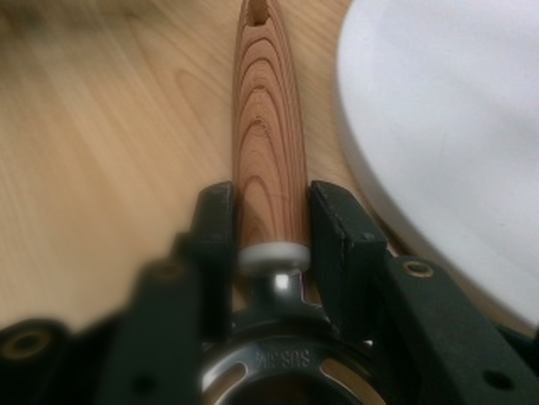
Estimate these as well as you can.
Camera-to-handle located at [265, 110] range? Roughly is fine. approx. 10 cm
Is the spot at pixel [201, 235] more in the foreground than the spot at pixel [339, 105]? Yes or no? yes
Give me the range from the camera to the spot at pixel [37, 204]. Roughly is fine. approx. 12 cm
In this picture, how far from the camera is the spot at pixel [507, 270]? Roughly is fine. approx. 9 cm
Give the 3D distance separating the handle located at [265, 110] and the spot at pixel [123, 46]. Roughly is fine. approx. 10 cm
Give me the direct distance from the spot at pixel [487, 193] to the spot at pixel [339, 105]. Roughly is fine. approx. 5 cm
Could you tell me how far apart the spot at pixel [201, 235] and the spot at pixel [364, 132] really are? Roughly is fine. approx. 7 cm
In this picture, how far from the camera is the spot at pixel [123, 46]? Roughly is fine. approx. 16 cm
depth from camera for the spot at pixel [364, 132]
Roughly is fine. approx. 12 cm
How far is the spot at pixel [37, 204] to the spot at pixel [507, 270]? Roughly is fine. approx. 14 cm
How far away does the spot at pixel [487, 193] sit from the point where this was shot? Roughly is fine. approx. 11 cm
